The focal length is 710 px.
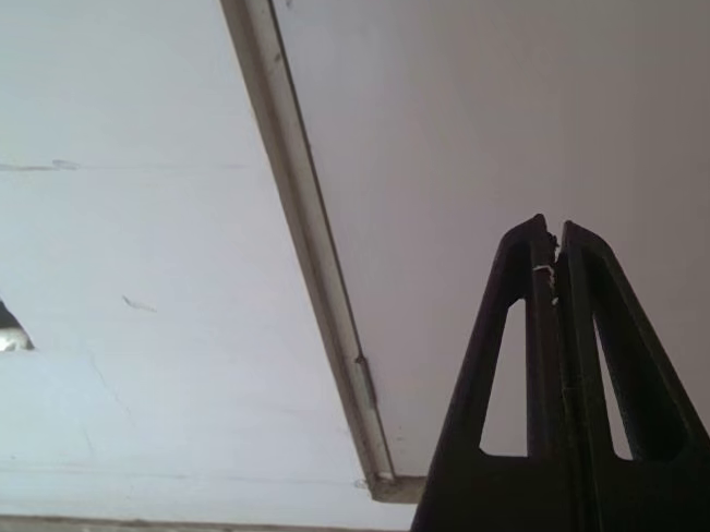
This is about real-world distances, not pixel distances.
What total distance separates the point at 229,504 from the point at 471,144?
0.81 m

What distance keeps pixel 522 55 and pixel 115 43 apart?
37.5 centimetres

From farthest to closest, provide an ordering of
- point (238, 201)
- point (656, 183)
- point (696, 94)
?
1. point (238, 201)
2. point (656, 183)
3. point (696, 94)

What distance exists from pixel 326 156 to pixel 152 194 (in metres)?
0.20

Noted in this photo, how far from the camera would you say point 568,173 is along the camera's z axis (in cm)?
72.3

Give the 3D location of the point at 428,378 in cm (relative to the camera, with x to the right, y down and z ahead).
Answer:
(10.2, 15.5, 98.9)

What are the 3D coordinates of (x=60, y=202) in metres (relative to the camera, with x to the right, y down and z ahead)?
(-0.317, -0.071, 0.854)

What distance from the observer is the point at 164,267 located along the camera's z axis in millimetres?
893

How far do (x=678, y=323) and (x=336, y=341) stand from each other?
0.44 metres

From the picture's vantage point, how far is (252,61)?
0.70m

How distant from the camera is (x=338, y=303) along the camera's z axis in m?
0.92

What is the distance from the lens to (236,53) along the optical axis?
685 millimetres

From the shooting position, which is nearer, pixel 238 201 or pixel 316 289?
pixel 238 201

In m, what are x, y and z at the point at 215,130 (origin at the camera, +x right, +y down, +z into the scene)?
(-0.135, -0.136, 0.746)

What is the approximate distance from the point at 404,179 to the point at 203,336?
0.36m

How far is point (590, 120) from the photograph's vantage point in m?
0.68

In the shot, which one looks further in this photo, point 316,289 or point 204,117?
point 316,289

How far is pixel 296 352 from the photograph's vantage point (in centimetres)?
95.6

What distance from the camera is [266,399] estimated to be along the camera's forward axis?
1.03 meters

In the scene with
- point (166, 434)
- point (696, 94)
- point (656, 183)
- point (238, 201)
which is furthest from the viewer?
point (166, 434)

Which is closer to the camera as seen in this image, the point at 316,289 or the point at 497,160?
the point at 497,160

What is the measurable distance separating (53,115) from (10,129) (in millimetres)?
56

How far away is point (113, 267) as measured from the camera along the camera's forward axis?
2.984ft
